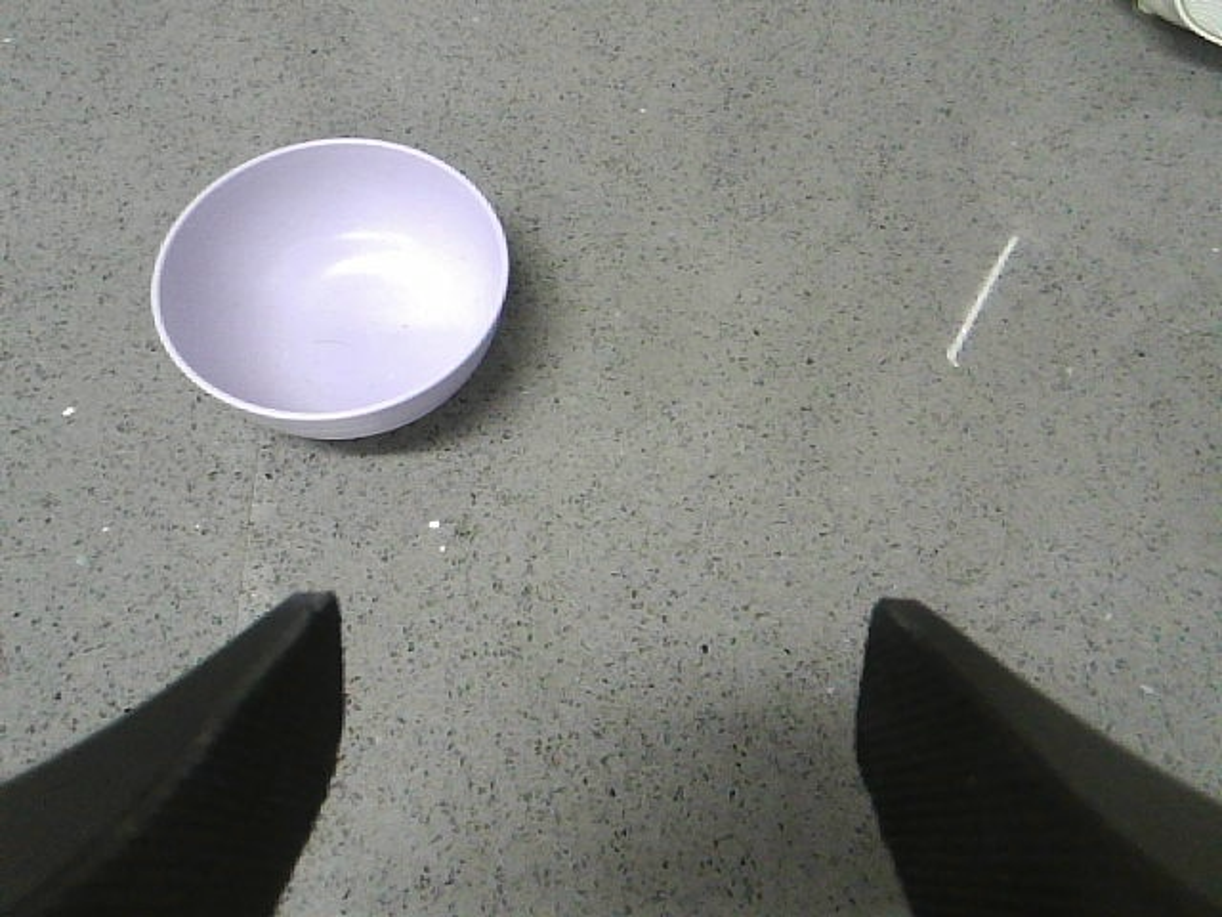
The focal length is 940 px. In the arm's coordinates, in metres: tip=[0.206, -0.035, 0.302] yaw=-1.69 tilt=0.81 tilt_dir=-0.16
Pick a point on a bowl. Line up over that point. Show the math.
Bowl: at (333, 277)
Where the gripper would land: (564, 800)
Gap right in the picture ≈ -0.107 m
Gap up in the picture ≈ 0.212 m
Picture right, in the arm's axes = (cos(yaw), sin(yaw)) = (cos(-1.69), sin(-1.69)) = (-0.119, -0.993)
Picture up, in the arm's axes = (-sin(yaw), cos(yaw)) = (0.993, -0.119)
Move = gap right · picture right + gap up · picture up = -0.107 · (-0.119, -0.993) + 0.212 · (0.993, -0.119) = (0.223, 0.081) m
New position = tip + move = (0.206, -0.035) + (0.223, 0.081) = (0.429, 0.046) m
Distance to move = √(0.223² + 0.081²) = 0.237 m
Lined up before moving (within 0.02 m)? 0.237 ≥ 0.02, so no
